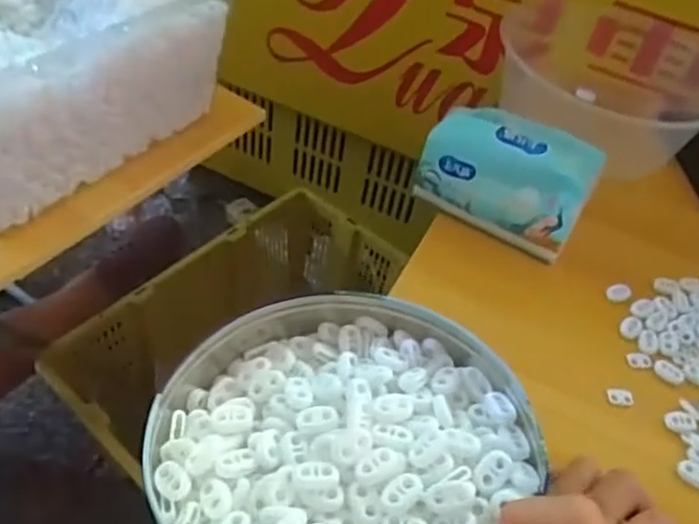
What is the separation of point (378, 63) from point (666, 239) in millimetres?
475

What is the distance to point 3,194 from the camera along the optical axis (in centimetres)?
46.4

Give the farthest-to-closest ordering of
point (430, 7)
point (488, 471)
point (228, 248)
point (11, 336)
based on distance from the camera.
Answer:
point (228, 248)
point (430, 7)
point (11, 336)
point (488, 471)

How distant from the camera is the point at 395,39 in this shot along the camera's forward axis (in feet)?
2.865

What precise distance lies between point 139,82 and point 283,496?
0.367m

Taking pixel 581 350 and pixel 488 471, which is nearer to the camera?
pixel 488 471

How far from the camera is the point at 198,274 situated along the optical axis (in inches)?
34.86

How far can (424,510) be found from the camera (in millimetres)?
305

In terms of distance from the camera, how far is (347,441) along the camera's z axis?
318 mm

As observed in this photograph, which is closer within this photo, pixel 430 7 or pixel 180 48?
pixel 180 48

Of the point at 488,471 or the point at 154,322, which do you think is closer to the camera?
the point at 488,471

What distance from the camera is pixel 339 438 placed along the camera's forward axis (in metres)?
0.319

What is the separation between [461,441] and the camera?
1.057 ft

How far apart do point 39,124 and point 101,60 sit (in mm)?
64

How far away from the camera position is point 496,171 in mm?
526

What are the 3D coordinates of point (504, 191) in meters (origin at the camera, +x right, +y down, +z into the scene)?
(0.129, -0.059, 0.529)

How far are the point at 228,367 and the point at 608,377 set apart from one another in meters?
0.290

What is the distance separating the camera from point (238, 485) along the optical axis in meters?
0.313

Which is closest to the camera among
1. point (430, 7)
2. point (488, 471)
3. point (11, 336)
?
point (488, 471)

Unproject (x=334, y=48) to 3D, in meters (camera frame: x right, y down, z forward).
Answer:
(-0.021, -0.312, 0.925)

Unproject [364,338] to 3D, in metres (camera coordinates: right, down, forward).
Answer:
(0.009, 0.047, 0.390)

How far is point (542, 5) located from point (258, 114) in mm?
373

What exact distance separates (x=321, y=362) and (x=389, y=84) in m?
0.638
